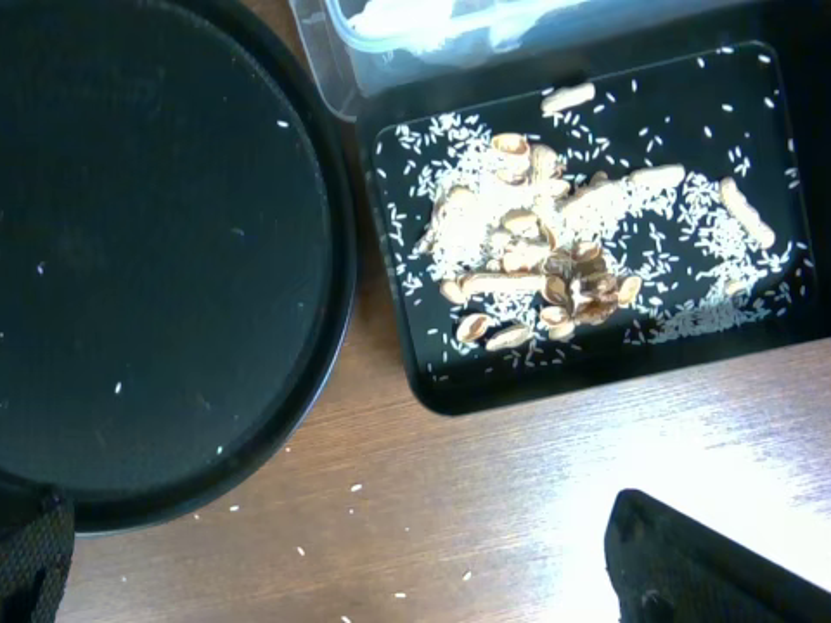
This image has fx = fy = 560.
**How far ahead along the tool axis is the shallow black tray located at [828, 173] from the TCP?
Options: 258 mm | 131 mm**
258 mm

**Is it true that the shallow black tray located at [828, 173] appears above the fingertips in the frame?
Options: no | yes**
yes

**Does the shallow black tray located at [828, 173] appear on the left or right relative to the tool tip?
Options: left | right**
right

